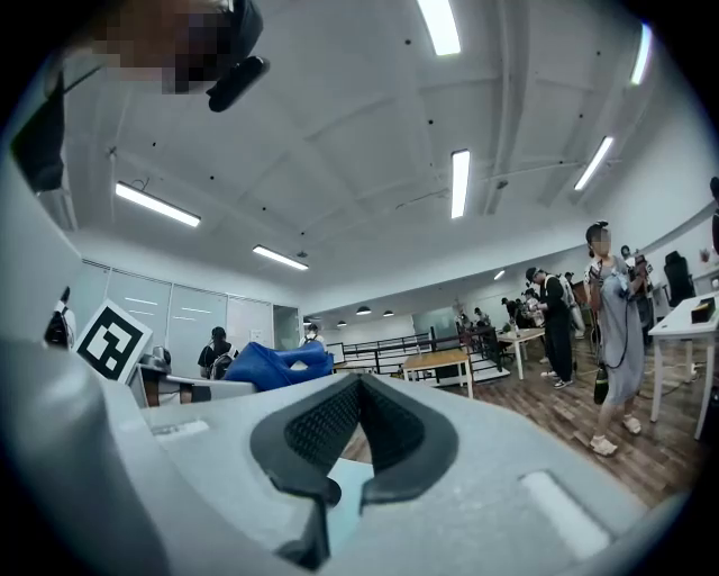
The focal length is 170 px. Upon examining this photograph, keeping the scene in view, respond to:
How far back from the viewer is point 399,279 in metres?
3.82

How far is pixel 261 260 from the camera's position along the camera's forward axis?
3790mm

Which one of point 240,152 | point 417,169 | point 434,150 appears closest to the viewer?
point 240,152

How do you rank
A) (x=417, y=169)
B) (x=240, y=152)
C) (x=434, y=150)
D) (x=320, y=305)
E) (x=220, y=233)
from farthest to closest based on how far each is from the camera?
1. (x=320, y=305)
2. (x=220, y=233)
3. (x=417, y=169)
4. (x=434, y=150)
5. (x=240, y=152)

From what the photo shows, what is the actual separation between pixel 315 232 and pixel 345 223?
729 mm

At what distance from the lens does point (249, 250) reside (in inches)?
138.75

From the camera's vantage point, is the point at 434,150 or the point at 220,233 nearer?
the point at 434,150

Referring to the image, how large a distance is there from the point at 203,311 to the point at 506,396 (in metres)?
5.18

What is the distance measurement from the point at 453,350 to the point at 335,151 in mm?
3922

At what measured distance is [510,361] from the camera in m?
3.21

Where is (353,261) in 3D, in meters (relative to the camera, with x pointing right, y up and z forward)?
(-0.219, 0.751, 4.349)

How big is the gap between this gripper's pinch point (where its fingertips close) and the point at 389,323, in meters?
5.83

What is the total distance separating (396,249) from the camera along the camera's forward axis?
3954 mm

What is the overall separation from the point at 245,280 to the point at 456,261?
466.9 centimetres

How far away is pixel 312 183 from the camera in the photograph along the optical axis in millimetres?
2504

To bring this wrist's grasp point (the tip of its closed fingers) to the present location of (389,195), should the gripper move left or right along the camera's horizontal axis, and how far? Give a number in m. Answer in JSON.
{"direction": "right", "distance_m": 0.522}

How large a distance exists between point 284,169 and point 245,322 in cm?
297.0

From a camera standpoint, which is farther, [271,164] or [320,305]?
[320,305]

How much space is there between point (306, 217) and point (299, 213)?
0.18 m

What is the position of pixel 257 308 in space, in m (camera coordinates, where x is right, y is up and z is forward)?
(-2.340, -0.411, 3.463)

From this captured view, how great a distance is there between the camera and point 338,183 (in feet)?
8.49

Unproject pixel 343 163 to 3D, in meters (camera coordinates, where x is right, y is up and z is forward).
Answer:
(-0.284, 1.943, 2.239)

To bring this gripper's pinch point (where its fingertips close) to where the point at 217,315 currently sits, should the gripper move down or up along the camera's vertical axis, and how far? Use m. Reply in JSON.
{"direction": "down", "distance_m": 0.419}

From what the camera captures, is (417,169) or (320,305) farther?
(320,305)

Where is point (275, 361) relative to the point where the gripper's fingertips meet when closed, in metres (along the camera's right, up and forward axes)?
(-0.097, -0.033, 0.077)

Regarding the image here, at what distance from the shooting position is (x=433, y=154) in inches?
82.27

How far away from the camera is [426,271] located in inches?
141.86
